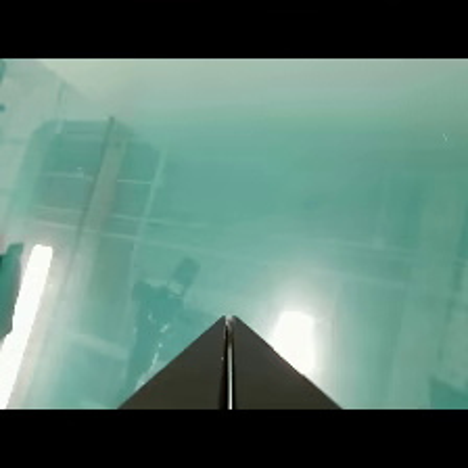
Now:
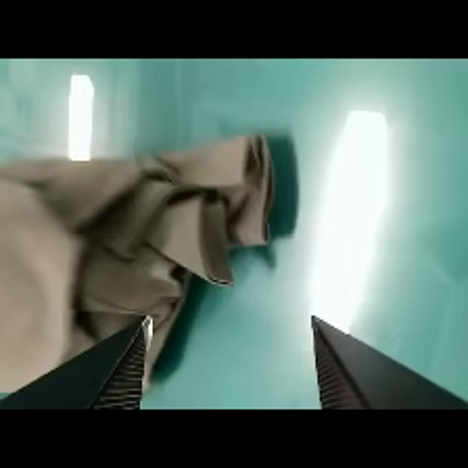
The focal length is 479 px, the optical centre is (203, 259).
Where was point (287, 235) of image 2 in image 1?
hidden
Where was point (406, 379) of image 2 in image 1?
on the gripper
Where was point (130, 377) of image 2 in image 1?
on the gripper
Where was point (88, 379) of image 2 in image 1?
on the gripper
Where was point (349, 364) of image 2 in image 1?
on the gripper
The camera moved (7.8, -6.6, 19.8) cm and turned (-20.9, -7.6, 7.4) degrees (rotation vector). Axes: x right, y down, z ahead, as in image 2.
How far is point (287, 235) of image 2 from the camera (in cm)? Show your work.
In image 1: hidden, so can't triangulate
Estimated depth ≈ 30.6 cm
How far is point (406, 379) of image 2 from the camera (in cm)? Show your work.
In image 1: it moves with the camera, so can't triangulate
Estimated depth ≈ 11.5 cm
